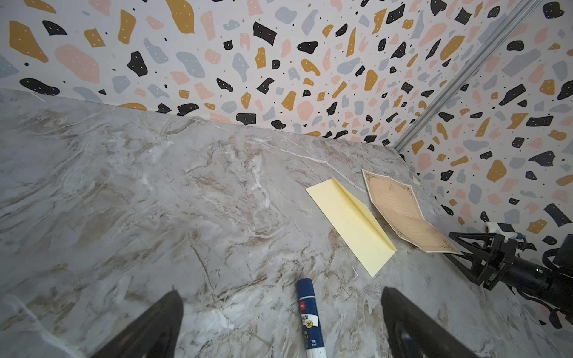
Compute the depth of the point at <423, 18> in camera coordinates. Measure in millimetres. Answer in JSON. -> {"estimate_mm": 502}
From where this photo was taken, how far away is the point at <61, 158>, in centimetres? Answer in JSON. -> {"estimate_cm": 31}
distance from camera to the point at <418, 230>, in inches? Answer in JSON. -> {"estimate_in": 21}
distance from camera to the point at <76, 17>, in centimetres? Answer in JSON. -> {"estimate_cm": 33}
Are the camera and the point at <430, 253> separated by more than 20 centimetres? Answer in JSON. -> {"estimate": true}
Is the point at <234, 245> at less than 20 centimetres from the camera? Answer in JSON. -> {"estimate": false}
